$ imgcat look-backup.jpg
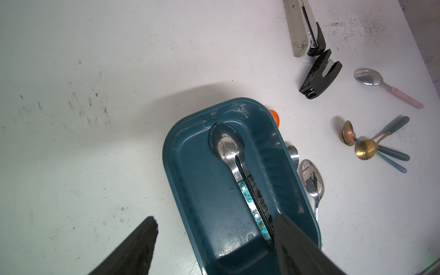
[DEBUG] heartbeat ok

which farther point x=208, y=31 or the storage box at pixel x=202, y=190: point x=208, y=31
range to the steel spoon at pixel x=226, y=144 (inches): 10.0
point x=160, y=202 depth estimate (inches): 9.3
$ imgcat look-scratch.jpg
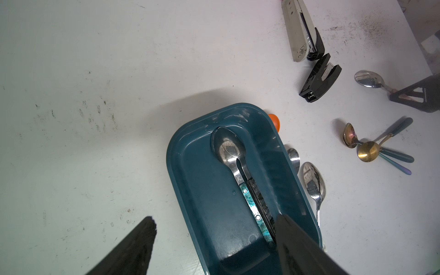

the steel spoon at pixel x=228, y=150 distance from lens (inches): 10.3
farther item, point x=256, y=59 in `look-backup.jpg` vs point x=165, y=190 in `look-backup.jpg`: point x=256, y=59 in `look-backup.jpg`
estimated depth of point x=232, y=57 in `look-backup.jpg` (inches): 12.0
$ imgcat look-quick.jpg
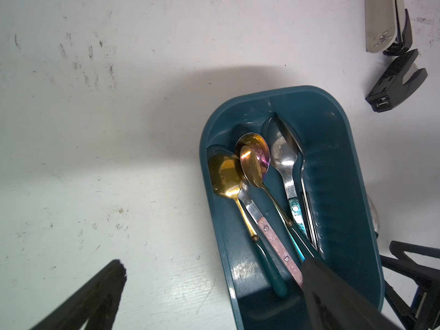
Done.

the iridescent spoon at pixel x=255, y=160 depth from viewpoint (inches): 8.3
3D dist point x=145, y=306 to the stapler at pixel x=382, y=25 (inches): 19.1
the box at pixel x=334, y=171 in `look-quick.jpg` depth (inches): 8.7
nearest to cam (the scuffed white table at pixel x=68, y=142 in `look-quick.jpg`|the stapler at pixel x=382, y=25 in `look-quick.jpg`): scuffed white table
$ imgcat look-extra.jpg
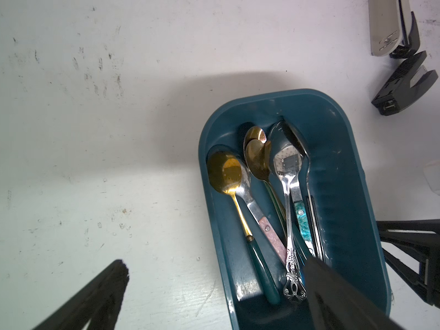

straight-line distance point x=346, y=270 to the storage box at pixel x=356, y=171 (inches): 4.7
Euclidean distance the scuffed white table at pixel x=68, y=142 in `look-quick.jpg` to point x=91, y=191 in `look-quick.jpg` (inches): 2.0
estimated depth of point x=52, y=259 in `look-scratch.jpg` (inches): 8.2
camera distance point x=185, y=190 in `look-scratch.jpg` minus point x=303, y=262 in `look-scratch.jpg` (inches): 6.6
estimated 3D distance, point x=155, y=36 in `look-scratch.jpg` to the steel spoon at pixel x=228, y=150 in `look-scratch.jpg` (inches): 9.6
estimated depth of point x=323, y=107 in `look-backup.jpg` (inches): 13.2
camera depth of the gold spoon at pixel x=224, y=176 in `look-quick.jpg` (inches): 8.2
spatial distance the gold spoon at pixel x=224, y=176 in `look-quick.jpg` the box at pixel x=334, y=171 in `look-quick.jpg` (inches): 5.2
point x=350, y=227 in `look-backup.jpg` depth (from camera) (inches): 12.0
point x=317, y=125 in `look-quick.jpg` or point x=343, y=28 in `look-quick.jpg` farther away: point x=343, y=28 in `look-quick.jpg`
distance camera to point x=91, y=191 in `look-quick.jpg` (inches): 7.3
